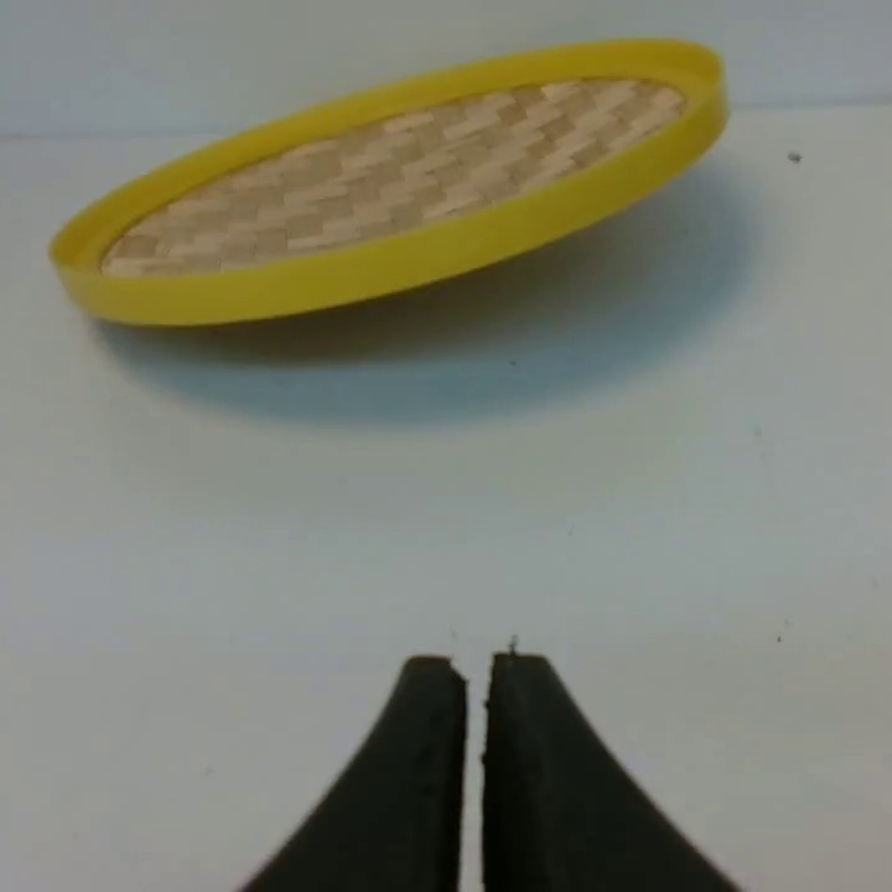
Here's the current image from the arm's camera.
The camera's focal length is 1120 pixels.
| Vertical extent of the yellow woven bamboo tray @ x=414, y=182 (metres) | 0.088 |
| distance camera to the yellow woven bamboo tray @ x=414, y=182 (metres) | 0.485 |
